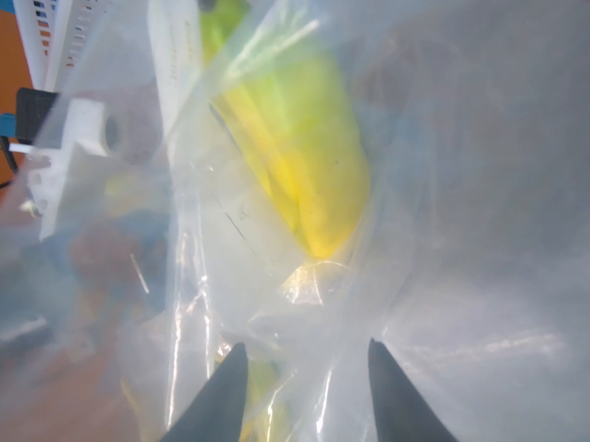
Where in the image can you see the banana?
(306,172)

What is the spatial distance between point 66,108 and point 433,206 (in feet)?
0.754

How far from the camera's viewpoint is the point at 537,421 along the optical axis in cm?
12.3

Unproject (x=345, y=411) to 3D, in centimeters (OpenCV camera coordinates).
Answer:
(4.2, 14.7, 20.6)

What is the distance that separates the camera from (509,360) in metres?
0.126

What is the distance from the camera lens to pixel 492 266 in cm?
12.5

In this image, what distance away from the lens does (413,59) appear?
13.2 cm

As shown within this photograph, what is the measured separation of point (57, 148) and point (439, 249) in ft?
0.783

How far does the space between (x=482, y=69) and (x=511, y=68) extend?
11mm

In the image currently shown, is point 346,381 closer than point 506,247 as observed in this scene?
No

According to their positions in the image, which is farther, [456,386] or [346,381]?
[346,381]

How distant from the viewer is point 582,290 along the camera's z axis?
0.341 feet

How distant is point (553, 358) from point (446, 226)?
0.075 meters

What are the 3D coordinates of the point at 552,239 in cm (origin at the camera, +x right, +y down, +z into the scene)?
(11.9, 0.8, 10.8)

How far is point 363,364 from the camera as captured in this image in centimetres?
18.7

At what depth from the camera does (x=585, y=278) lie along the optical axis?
0.103 meters

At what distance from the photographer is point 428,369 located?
0.510 ft

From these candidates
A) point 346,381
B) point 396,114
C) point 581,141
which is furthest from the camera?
point 346,381
